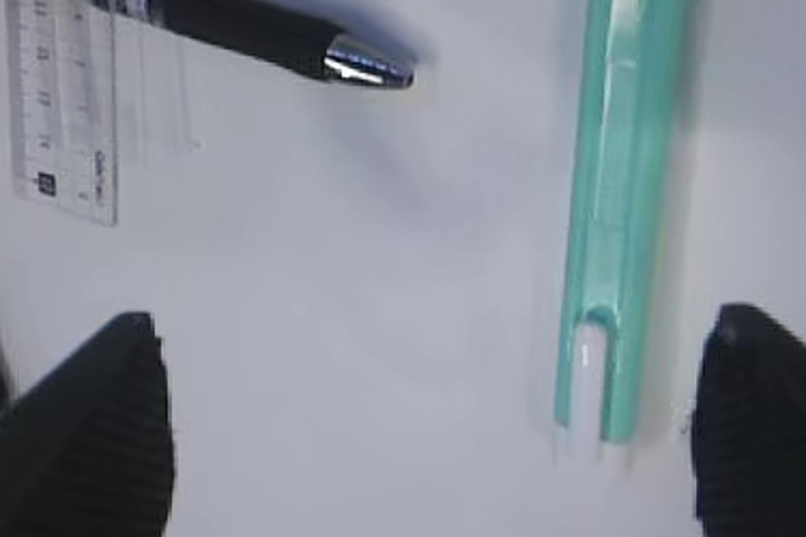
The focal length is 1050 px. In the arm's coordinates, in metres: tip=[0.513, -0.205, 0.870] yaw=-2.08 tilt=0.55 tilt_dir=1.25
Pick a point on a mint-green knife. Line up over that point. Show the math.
Mint-green knife: pixel (637, 86)
Where the gripper would land: (633, 92)
Gap right in the picture ≈ 0.000 m
Gap up in the picture ≈ 0.001 m
Picture right, in the arm's axes = (cos(yaw), sin(yaw)) = (cos(-2.08), sin(-2.08)) = (-0.487, -0.873)
Picture up, in the arm's axes = (-sin(yaw), cos(yaw)) = (0.873, -0.487)
Move = gap right × picture right + gap up × picture up = 0.000 × (-0.487, -0.873) + 0.001 × (0.873, -0.487) = (0.001, 0.000) m
New position = tip + move = (0.513, -0.205) + (0.001, 0.000) = (0.514, -0.205) m
Length of the move = √(0.001² + 0.000²) = 0.001 m
Lined up already (within 0.02 m)? 0.001 < 0.02, so yes
